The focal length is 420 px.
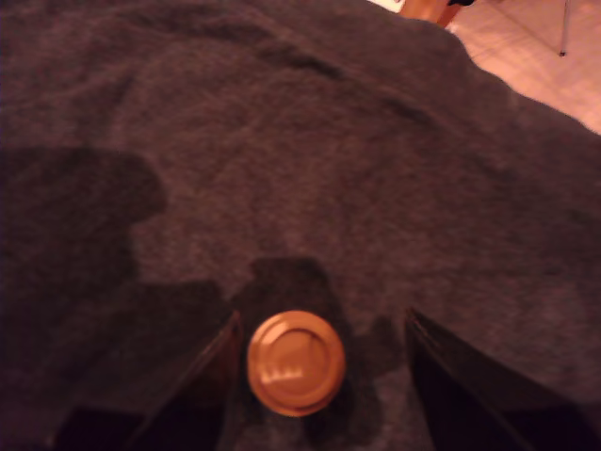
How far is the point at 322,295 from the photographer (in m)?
0.172

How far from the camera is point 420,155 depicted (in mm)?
212

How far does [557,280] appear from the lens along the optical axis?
19.3cm

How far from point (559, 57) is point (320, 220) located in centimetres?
173.8

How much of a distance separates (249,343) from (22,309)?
80 mm

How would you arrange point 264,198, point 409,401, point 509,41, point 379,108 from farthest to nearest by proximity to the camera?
point 509,41
point 379,108
point 264,198
point 409,401

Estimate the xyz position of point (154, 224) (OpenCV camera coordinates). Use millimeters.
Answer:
(-59, 0, 172)

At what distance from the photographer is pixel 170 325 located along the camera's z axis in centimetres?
15.6

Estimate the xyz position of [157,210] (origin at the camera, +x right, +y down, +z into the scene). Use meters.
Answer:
(-0.059, -0.006, 0.176)

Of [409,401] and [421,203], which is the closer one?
[409,401]

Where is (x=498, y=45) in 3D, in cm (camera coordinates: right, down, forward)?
(70.0, -63.6, 151.0)

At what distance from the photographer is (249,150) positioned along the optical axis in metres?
0.198

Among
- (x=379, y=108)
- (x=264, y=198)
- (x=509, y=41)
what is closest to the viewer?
(x=264, y=198)

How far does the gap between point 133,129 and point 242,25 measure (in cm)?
8.9

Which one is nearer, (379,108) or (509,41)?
(379,108)

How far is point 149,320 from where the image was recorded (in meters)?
0.155

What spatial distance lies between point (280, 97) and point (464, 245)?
4.53 inches

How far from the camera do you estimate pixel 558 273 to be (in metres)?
0.195

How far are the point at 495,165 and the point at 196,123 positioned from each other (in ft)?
0.491

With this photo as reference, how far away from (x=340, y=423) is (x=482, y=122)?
16.9 centimetres

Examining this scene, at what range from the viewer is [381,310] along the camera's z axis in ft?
0.567

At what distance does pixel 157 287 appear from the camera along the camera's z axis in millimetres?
161

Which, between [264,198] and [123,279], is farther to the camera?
[264,198]
